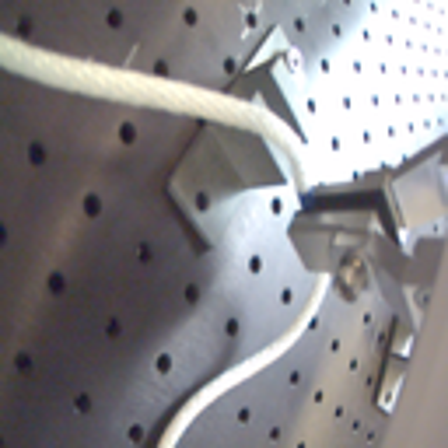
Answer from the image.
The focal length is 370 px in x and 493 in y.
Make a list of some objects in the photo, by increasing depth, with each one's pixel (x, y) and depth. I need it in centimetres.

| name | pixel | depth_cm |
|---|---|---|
| white rope | [82, 78] | 9.3 |
| perforated metal board | [113, 313] | 12.9 |
| white rope | [218, 386] | 15.0 |
| metal bracket | [222, 166] | 15.3 |
| metal bracket | [400, 341] | 24.5 |

